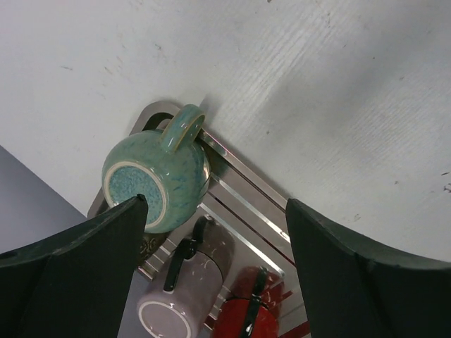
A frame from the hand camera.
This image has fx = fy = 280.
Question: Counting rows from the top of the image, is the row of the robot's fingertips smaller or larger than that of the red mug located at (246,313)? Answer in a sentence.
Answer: The row number is smaller for the robot's fingertips.

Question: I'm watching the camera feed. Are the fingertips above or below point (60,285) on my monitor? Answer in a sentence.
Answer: The fingertips appear above point (60,285) in the picture.

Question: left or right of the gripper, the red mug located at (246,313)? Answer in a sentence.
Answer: For alignment with the red mug located at (246,313), the direction of travel is right.

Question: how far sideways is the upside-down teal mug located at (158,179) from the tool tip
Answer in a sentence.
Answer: The TCP must translate sideways to align with the upside-down teal mug located at (158,179), by 54 mm left.

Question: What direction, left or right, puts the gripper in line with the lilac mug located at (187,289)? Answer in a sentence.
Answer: Relative to the gripper, the lilac mug located at (187,289) is on the left.

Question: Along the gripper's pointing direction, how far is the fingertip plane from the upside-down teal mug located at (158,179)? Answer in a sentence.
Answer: The approach depth from the fingertips to the upside-down teal mug located at (158,179) is about 69 mm.

